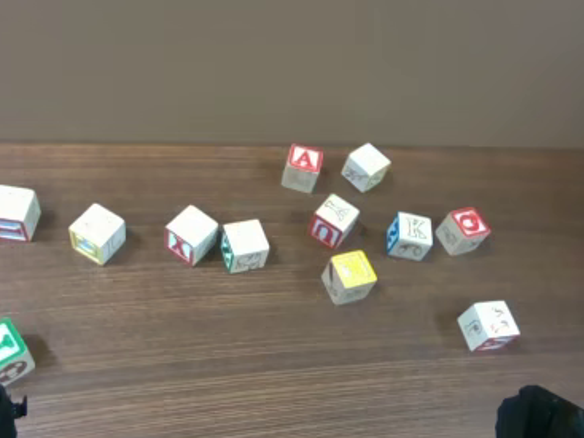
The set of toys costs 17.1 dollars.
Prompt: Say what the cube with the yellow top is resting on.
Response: The cube with the yellow top is resting on a brown wood-grain surface.

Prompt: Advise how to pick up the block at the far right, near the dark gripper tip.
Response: Grip it gently by two opposite sides.

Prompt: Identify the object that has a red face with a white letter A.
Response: A letter block

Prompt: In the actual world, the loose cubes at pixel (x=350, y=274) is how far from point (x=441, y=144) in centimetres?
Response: 23.8 centimetres

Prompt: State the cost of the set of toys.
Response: The set of toys costs 17.1 dollars.

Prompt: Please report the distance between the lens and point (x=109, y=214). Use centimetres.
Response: 39.4 centimetres

